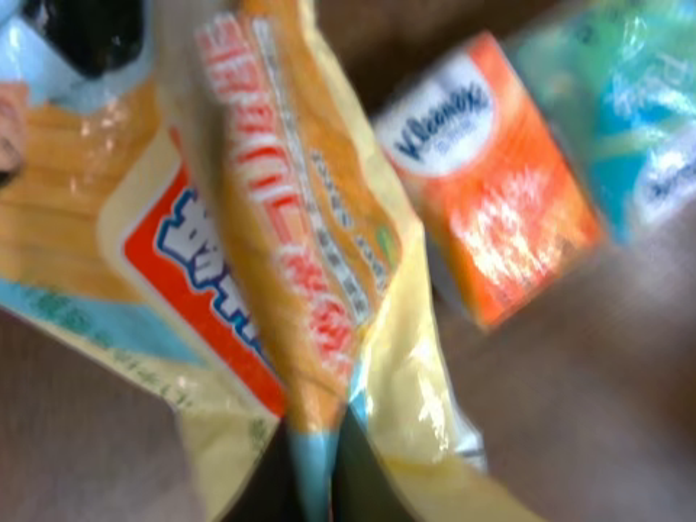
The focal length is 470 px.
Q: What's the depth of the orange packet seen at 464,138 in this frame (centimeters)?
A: 13.2 centimeters
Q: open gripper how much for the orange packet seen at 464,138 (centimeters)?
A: 4.5 centimeters
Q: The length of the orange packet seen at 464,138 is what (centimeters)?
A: 7.4 centimeters
